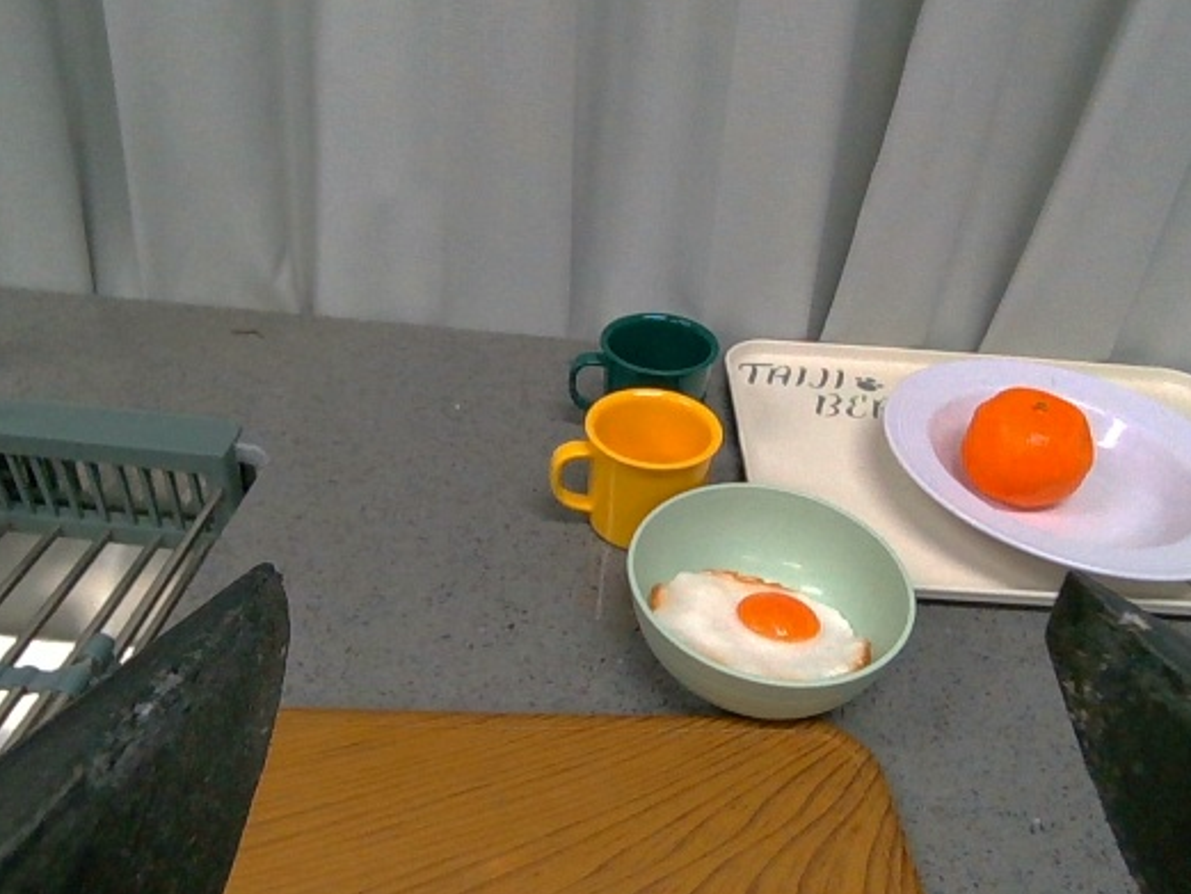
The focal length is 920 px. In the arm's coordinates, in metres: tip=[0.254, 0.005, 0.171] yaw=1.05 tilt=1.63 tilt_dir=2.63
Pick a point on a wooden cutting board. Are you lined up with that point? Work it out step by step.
Wooden cutting board: at (556, 842)
Where the gripper would land if lowered vertically: below the image
Offset right in the image ≈ -0.011 m
Offset up in the image ≈ 0.166 m
Image right, in the arm's axes = (cos(yaw), sin(yaw)) = (cos(1.05), sin(1.05)) = (0.498, 0.867)
Image up, in the arm's axes = (-sin(yaw), cos(yaw)) = (-0.867, 0.498)
Move = offset right × image right + offset up × image up = -0.011 × (0.498, 0.867) + 0.166 × (-0.867, 0.498) = (-0.149, 0.073) m
Goal = tip + move = (0.254, 0.005) + (-0.149, 0.073) = (0.105, 0.078) m
Length of the move = √((-0.149)² + 0.073²) = 0.166 m
Lined up (within 0.02 m)? 0.166 ≥ 0.02, so no
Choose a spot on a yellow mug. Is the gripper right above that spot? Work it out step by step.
Yellow mug: at (643, 463)
Where the gripper would land if lowered vertically: below the image
Offset right in the image ≈ 0.030 m
Offset up in the image ≈ 0.347 m
Image right, in the arm's axes = (cos(yaw), sin(yaw)) = (cos(1.05), sin(1.05)) = (0.498, 0.867)
Image up, in the arm's axes = (-sin(yaw), cos(yaw)) = (-0.867, 0.498)
Move = offset right × image right + offset up × image up = 0.030 × (0.498, 0.867) + 0.347 × (-0.867, 0.498) = (-0.286, 0.199) m
Goal = tip + move = (0.254, 0.005) + (-0.286, 0.199) = (-0.032, 0.204) m
Length of the move = √((-0.286)² + 0.199²) = 0.348 m
Lined up (within 0.02 m)? 0.348 ≥ 0.02, so no
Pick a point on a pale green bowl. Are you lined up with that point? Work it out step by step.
Pale green bowl: at (771, 597)
Where the gripper would land if lowered vertically: below the image
Offset right in the image ≈ 0.095 m
Offset up in the image ≈ 0.294 m
Image right, in the arm's axes = (cos(yaw), sin(yaw)) = (cos(1.05), sin(1.05)) = (0.498, 0.867)
Image up, in the arm's axes = (-sin(yaw), cos(yaw)) = (-0.867, 0.498)
Move = offset right × image right + offset up × image up = 0.095 × (0.498, 0.867) + 0.294 × (-0.867, 0.498) = (-0.208, 0.229) m
Goal = tip + move = (0.254, 0.005) + (-0.208, 0.229) = (0.046, 0.234) m
Length of the move = √((-0.208)² + 0.229²) = 0.309 m
Lined up (within 0.02 m)? 0.309 ≥ 0.02, so no
